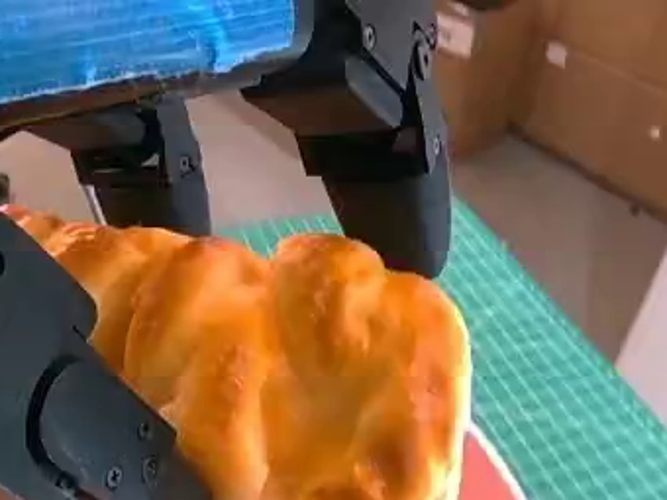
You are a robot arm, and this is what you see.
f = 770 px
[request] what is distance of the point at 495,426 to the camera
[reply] 37 cm
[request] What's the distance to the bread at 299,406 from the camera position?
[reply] 12 cm
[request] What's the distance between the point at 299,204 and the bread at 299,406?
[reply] 154 cm
